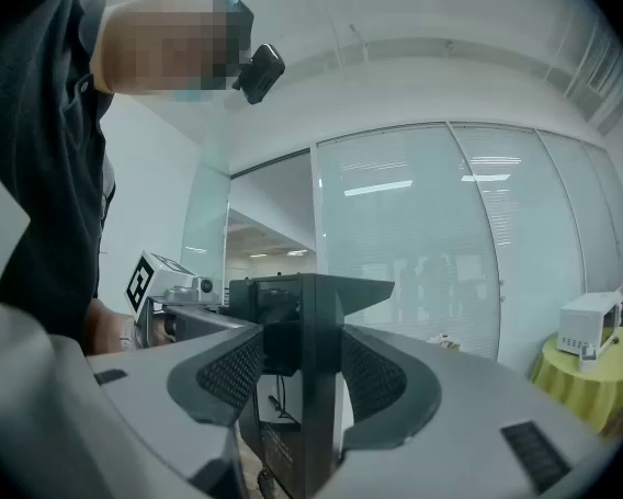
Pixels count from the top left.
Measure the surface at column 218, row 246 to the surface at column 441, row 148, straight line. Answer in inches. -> 74.4 inches
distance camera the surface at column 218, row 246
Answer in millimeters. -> It's roughly 1296 millimeters from the lens.
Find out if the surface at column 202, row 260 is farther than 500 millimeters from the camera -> Yes
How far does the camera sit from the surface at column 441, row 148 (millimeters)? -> I'd estimate 894 millimeters.
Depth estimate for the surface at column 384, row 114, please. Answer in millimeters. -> Estimated at 1046 millimeters.
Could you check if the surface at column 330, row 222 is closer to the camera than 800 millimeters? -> No
